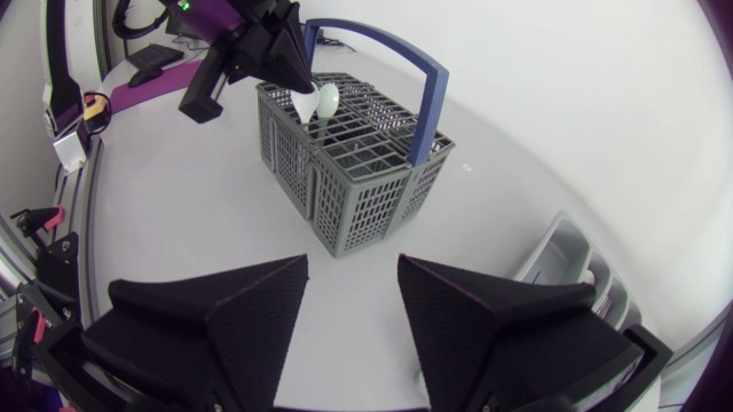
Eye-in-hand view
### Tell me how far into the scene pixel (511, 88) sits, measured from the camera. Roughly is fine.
564 millimeters.

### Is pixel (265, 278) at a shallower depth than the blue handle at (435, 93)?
Yes.

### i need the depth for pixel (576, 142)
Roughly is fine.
466 millimeters.

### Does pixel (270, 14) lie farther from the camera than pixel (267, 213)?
No.

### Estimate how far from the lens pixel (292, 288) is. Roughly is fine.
106 millimeters.

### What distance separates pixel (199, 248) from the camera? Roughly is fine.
256 millimeters.

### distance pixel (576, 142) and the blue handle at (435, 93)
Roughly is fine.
563 millimeters.

